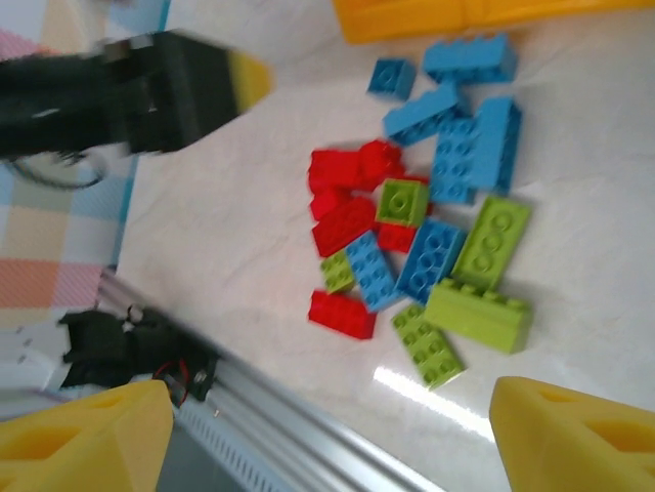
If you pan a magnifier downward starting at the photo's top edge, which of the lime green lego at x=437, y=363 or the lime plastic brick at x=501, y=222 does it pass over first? The lime plastic brick
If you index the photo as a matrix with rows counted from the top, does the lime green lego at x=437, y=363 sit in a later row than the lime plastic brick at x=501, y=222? Yes
